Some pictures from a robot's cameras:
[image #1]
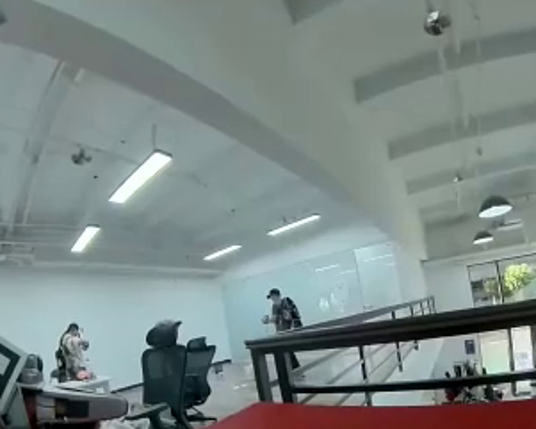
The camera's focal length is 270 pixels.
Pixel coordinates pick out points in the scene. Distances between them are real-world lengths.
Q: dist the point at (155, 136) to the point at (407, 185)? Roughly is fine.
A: Around 4.8m.
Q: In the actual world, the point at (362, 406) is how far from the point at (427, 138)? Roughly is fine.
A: Around 4.7m.
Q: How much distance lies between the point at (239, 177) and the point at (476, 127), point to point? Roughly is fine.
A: Around 4.2m.
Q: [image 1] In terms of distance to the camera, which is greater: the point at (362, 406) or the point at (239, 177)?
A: The point at (239, 177).
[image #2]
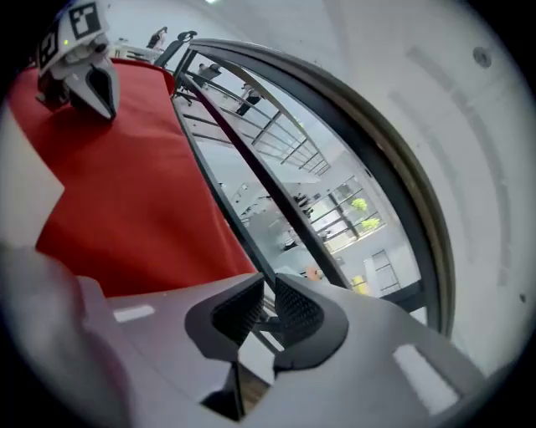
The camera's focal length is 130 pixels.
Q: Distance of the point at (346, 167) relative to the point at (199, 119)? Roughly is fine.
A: Around 7.3m.
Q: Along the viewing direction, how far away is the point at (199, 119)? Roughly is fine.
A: Around 1.0m.
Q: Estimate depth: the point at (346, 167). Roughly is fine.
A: Around 6.1m.
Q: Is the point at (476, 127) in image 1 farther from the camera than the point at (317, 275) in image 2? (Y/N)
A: N.
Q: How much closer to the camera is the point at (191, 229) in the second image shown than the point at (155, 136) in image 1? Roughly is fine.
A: 3.8m.
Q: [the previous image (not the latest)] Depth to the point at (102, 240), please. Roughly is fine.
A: Around 6.0m.
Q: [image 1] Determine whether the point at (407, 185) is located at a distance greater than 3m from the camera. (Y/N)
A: Y.
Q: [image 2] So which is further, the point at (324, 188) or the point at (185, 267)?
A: The point at (324, 188).
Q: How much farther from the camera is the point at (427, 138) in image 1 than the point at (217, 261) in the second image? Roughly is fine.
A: 4.0m.
